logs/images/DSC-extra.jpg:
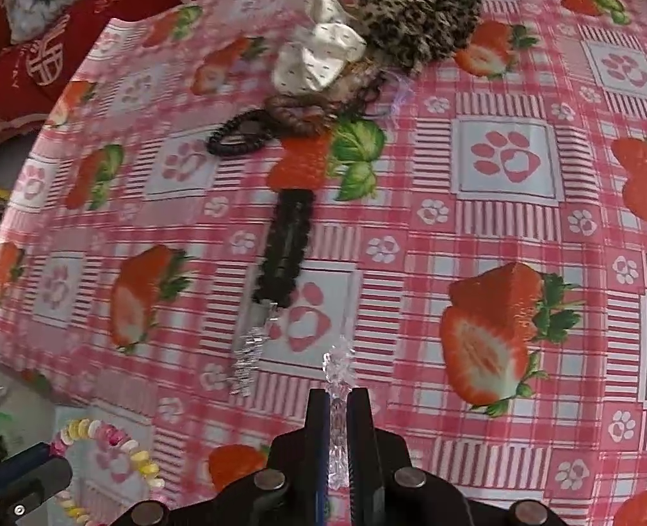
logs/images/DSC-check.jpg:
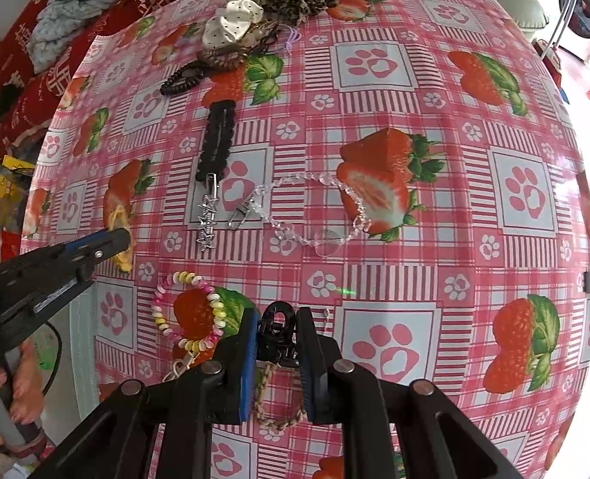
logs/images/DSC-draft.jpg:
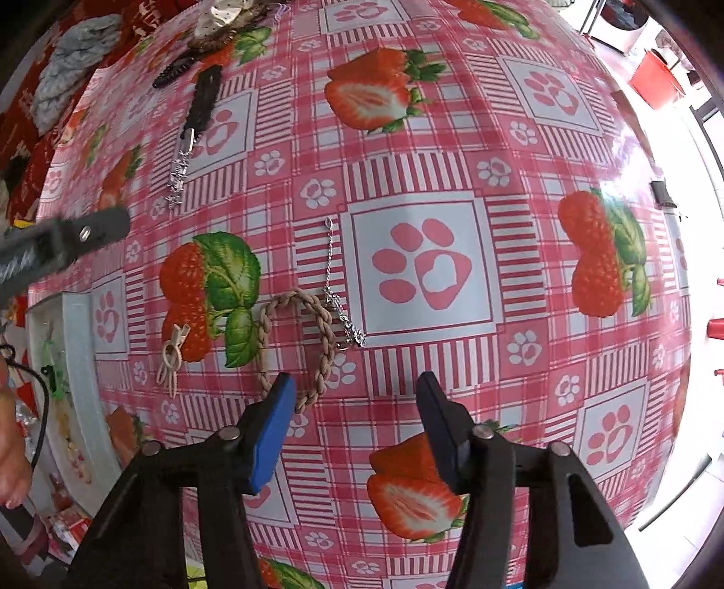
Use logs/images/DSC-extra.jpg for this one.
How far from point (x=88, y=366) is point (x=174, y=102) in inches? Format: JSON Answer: {"estimate_in": 10.6}
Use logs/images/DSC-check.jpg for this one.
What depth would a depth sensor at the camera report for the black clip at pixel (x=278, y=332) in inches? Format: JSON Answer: {"estimate_in": 4.3}
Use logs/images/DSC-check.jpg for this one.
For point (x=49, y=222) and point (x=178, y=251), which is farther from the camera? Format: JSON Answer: {"estimate": "point (x=49, y=222)"}
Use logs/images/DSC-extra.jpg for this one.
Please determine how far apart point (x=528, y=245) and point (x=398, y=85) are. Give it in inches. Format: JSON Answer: {"estimate_in": 6.3}
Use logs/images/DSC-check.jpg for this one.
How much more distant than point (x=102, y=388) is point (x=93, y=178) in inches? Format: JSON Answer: {"estimate_in": 2.0}
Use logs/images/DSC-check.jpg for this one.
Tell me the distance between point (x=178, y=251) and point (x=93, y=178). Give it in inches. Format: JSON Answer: {"estimate_in": 7.3}
